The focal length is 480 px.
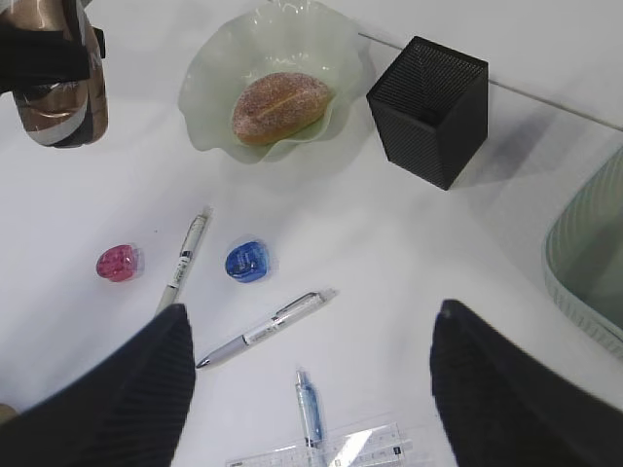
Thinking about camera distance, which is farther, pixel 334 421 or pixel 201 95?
pixel 201 95

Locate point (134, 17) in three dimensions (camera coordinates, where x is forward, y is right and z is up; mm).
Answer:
(764, -283, 314)

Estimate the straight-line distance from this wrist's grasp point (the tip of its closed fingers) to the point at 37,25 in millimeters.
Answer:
260

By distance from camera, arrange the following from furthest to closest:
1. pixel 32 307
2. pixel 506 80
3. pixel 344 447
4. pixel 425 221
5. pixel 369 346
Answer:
1. pixel 32 307
2. pixel 506 80
3. pixel 425 221
4. pixel 369 346
5. pixel 344 447

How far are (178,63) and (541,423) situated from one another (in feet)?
2.276

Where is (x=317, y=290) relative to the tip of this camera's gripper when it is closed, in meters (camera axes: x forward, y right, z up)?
(0.342, 0.006, -0.048)

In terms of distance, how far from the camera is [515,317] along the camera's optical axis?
1.301 ft

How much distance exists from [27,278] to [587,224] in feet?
2.032

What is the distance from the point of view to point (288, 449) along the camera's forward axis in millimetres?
407

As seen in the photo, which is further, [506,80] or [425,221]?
[506,80]

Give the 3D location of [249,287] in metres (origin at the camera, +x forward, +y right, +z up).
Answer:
(0.489, -0.065, -0.074)

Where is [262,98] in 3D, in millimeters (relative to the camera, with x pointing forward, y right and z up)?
(511, -55, 124)

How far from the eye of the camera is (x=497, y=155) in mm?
465

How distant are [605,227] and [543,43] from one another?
0.696 ft

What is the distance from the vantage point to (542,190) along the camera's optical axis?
1.432 feet

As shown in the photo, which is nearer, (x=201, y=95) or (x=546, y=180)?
(x=546, y=180)

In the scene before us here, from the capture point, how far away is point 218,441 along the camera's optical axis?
433mm

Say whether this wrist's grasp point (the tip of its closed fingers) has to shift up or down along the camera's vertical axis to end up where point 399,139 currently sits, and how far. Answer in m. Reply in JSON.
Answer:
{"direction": "up", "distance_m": 0.095}

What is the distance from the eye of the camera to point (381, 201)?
0.483m

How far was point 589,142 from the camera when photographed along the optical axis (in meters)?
0.441

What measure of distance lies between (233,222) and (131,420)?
452 millimetres

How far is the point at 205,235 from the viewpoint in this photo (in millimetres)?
535

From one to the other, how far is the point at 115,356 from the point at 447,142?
0.358 meters

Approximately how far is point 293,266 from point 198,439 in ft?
0.593

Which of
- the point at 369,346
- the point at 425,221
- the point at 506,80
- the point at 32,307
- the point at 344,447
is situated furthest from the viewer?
the point at 32,307

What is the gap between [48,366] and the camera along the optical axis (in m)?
0.532

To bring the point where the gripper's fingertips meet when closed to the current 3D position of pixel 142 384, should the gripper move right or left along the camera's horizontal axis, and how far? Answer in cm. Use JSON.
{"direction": "left", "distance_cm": 3.0}
